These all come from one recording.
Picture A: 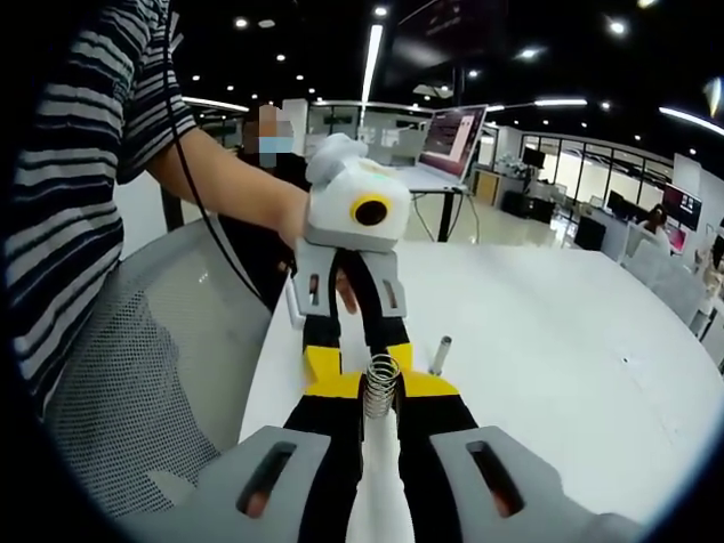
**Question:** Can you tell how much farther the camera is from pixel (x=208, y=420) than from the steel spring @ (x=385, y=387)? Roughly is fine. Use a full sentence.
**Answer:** The difference in camera distance, pixel (x=208, y=420) minus the steel spring @ (x=385, y=387), is 7 centimeters.

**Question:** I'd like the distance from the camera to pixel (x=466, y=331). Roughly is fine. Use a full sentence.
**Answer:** In camera coordinates, pixel (x=466, y=331) has a depth of 33 centimeters.

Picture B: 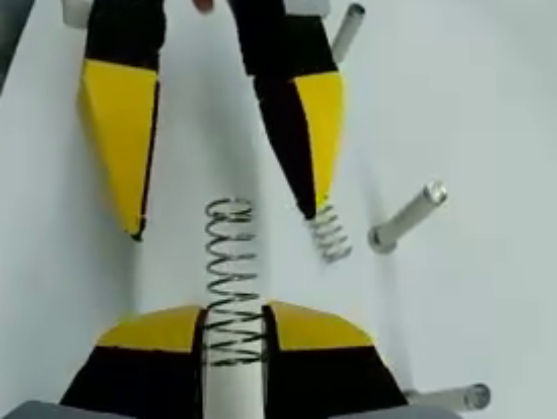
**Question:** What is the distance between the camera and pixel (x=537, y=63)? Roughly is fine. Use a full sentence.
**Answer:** The distance between the lens and pixel (x=537, y=63) is 38 centimeters.

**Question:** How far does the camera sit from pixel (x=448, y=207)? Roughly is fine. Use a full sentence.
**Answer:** Pixel (x=448, y=207) is at a depth of 26 centimeters.

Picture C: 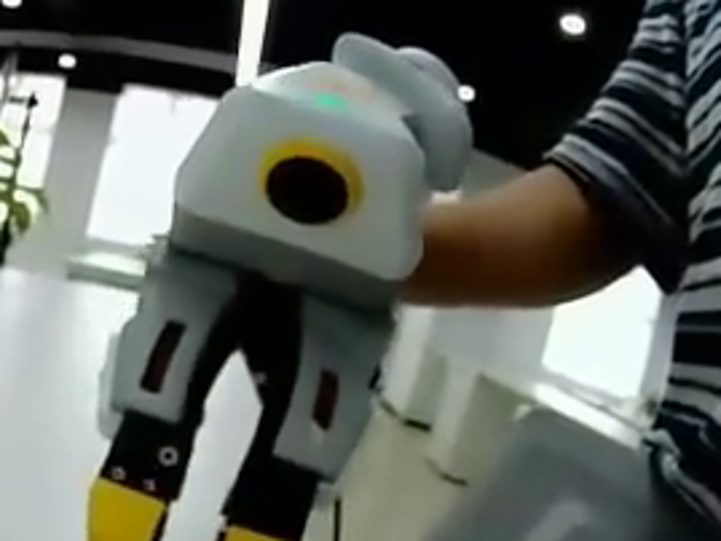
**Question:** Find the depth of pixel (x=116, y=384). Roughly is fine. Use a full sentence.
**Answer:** Measured from the camera, pixel (x=116, y=384) is 14 centimeters away.

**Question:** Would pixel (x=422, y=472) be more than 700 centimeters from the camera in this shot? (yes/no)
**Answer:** no

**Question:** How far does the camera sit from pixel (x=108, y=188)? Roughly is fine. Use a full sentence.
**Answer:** The range from the camera to pixel (x=108, y=188) is 443 centimeters.

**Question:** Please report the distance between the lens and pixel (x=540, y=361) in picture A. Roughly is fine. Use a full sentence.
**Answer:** By my estimate, pixel (x=540, y=361) in picture A is 26 centimeters from the camera.

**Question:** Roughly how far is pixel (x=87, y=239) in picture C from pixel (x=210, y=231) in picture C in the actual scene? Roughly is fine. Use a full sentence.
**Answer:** The vector from pixel (x=87, y=239) in picture C to pixel (x=210, y=231) in picture C has a length of 471 centimeters.

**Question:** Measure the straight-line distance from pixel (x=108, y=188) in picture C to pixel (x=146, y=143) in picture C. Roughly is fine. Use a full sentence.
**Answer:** The 3D distance between pixel (x=108, y=188) in picture C and pixel (x=146, y=143) in picture C comes to 52 centimeters.

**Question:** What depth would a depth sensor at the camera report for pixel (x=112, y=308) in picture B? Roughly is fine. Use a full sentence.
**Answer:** The camera is separated from pixel (x=112, y=308) in picture B by 18 centimeters.

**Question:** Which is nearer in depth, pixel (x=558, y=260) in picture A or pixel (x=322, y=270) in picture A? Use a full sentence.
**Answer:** Depth-wise, of pixel (x=558, y=260) in picture A and pixel (x=322, y=270) in picture A, the nearer is pixel (x=322, y=270) in picture A.

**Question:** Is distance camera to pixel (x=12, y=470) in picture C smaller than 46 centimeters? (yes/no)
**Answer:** yes

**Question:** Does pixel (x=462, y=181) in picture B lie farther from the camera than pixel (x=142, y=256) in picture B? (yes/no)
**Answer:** yes

